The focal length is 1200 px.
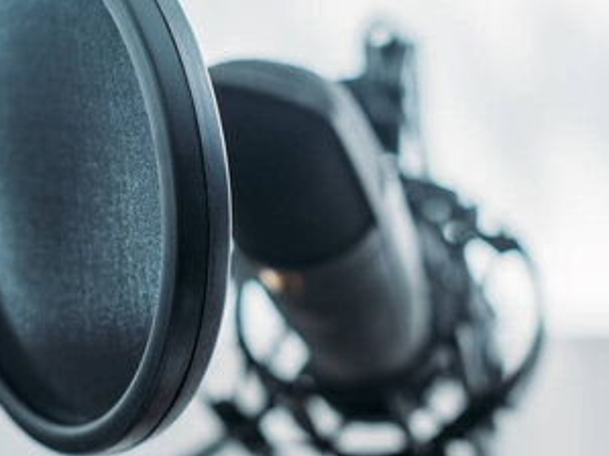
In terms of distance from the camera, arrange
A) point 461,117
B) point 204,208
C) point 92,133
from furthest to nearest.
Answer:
point 461,117 > point 92,133 > point 204,208

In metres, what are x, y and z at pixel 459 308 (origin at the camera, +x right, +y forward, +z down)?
(0.07, 0.54, 0.04)

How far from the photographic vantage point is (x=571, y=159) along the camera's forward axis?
60.3 inches

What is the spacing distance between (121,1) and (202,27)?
123 centimetres

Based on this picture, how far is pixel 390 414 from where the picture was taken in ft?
1.75

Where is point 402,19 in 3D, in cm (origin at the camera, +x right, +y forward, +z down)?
(12, 155, -27)

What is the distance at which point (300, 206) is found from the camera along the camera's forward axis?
16.6 inches

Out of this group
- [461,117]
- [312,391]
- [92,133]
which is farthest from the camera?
[461,117]

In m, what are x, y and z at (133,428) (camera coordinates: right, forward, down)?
(-0.05, 0.34, 0.06)

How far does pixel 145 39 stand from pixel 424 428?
0.29 metres

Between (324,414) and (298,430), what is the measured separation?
0.05 feet

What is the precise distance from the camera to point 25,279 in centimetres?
42

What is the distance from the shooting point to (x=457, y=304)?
0.54 metres

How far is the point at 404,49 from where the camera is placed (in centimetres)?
55

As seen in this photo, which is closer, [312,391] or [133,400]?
[133,400]

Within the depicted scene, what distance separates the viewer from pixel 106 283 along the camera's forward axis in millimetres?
372

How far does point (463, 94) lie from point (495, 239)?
1033mm

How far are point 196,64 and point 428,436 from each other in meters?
0.27

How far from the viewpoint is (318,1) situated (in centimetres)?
153

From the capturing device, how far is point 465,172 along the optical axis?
1547mm

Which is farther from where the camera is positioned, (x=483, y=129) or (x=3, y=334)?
(x=483, y=129)

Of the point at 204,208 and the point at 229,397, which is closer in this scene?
the point at 204,208

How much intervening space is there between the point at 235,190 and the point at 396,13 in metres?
1.17
